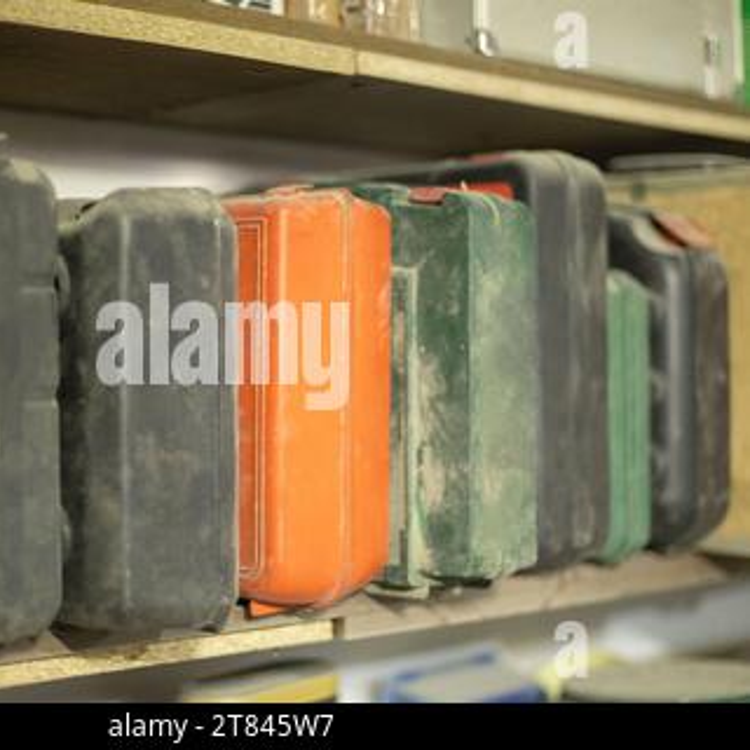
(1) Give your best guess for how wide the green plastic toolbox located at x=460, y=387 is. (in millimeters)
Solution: 106mm
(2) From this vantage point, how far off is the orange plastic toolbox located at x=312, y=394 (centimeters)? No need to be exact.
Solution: 154cm
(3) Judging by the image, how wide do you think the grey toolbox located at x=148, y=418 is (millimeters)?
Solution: 113mm
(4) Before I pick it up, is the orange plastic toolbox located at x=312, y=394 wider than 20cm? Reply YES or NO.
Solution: NO
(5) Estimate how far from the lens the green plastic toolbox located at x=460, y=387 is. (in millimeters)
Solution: 1618mm
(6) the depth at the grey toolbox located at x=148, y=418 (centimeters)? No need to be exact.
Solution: 143cm
